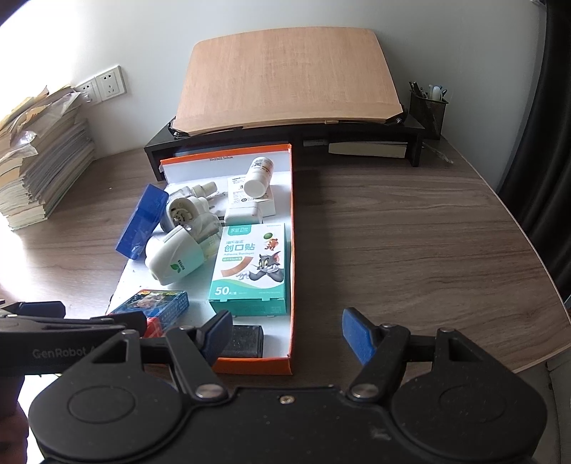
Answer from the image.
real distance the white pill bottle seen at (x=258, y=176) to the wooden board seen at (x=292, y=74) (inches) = 9.2
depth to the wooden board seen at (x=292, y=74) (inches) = 15.4
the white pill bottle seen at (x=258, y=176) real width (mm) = 31
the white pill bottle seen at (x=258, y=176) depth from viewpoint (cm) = 31.4
